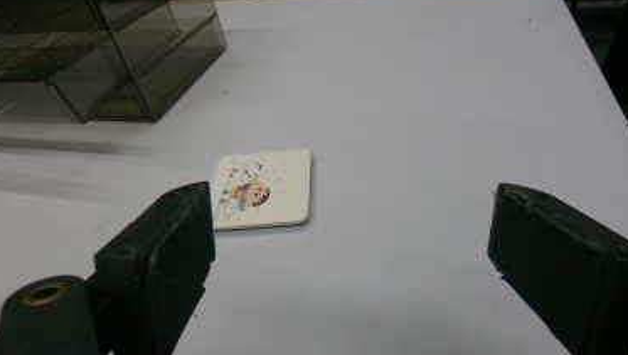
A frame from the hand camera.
Input: What's the distance from my viewpoint to the card, in m?
Output: roughly 0.203 metres
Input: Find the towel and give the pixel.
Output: I can't see the towel here.
Input: how about point (x=415, y=165), is it farther than 0.096 metres from the camera
Output: yes
